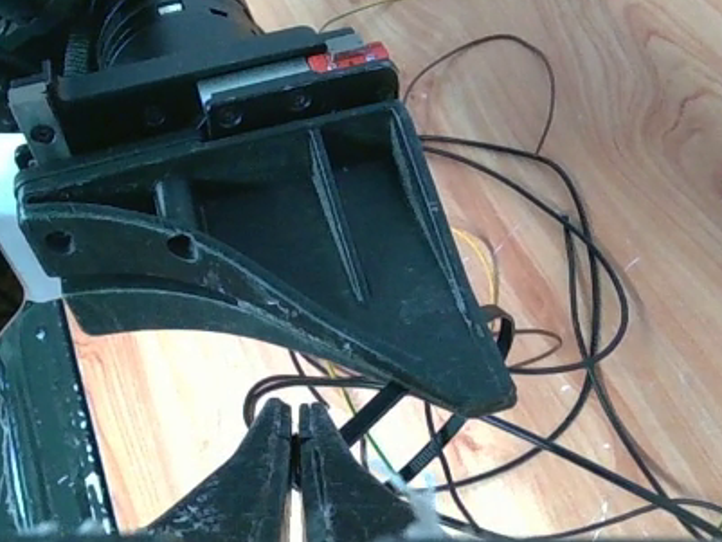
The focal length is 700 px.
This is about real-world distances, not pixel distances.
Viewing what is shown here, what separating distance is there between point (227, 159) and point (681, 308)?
220 mm

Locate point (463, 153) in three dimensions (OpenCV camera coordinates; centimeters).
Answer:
(5.2, -6.0, 37.6)

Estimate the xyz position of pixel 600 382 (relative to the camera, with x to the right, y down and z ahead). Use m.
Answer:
(0.102, 0.048, 0.307)

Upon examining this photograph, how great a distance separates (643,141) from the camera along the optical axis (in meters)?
0.337

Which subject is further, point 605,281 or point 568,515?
point 605,281

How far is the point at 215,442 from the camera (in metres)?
0.379

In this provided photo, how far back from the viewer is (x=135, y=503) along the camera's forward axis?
388mm

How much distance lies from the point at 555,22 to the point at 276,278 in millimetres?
280

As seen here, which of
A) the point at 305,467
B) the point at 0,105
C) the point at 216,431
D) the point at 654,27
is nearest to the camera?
the point at 305,467

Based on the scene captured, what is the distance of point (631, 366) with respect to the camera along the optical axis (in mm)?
304

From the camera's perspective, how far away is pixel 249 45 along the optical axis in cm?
17.2

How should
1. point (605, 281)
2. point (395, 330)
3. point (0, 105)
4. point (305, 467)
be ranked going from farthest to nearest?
1. point (605, 281)
2. point (0, 105)
3. point (395, 330)
4. point (305, 467)

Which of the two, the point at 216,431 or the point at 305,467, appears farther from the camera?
the point at 216,431

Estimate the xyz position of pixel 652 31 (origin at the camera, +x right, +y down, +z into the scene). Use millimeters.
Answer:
(138, -113, 354)

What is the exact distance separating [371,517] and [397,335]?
0.244ft

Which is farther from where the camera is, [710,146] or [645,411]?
[710,146]

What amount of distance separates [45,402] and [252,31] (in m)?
0.337

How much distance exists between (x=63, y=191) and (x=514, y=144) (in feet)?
0.833

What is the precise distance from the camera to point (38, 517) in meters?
0.419

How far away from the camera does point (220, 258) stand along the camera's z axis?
0.524 feet

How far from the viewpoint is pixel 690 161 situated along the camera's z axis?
1.065 feet

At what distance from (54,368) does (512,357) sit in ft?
1.007

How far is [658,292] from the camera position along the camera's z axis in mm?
311
